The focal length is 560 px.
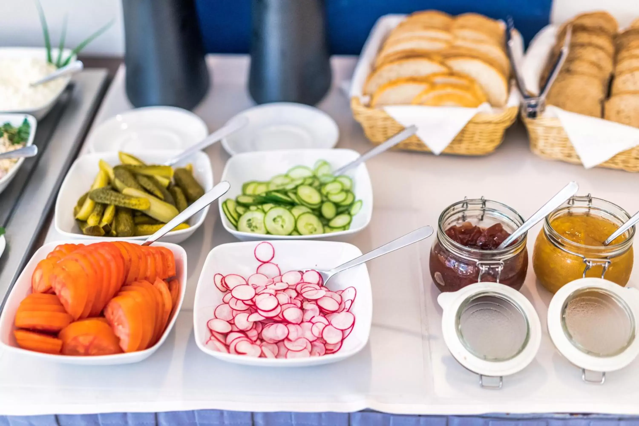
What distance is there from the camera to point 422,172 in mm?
1263

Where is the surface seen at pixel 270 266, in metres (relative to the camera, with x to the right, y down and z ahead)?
(-0.09, 0.09, 0.98)

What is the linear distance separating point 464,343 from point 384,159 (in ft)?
1.94

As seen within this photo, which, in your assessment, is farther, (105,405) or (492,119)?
(492,119)

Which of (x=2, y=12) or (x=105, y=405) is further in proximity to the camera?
(x=2, y=12)

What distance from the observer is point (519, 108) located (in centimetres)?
129

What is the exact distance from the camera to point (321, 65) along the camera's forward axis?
1.42 m

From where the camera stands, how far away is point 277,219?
1040 mm

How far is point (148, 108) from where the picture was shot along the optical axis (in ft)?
4.57

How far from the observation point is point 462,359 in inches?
31.3

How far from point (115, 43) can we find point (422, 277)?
1.26 m

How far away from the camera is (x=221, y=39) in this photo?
1677mm

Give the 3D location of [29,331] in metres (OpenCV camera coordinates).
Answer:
(-0.42, 0.17, 0.81)

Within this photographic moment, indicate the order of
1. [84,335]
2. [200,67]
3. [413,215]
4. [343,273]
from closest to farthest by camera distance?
[84,335] < [343,273] < [413,215] < [200,67]

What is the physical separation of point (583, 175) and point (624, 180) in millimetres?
81

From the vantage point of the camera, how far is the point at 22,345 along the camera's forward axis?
80 centimetres

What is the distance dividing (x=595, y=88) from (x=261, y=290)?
886mm

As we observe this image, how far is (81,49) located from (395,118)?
3.44 ft

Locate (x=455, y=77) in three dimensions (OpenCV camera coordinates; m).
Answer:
(0.30, -0.30, 1.24)

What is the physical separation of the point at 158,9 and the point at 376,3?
0.62 metres

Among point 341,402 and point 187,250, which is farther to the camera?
point 187,250

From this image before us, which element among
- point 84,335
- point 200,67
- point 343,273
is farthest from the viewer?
point 200,67

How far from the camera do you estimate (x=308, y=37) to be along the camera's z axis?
132 cm
